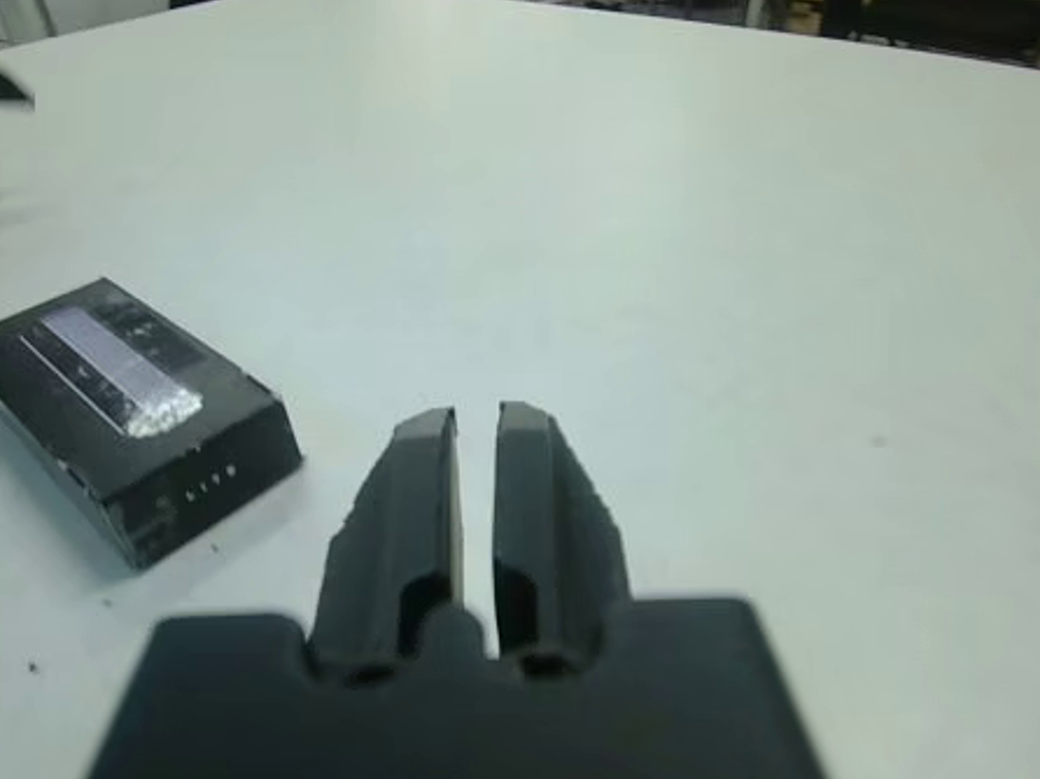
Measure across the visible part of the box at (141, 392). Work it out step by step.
Physical size ~ 5.7 cm
Edges: (48, 465), (205, 344)
Size in pixels = sqrt((205 - 48)**2 + (465 - 344)**2) = 198 px
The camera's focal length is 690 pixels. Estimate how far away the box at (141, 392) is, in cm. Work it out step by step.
Depth = focal length * physical size / size in pixels = 690 * 5.7 / 198 = 19.9 cm
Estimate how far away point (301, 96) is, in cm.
52.1
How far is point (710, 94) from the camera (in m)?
0.46
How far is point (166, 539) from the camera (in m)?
0.18
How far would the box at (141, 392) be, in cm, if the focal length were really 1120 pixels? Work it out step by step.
Depth = focal length * physical size / size in pixels = 1120 * 5.7 / 198 = 32.2 cm
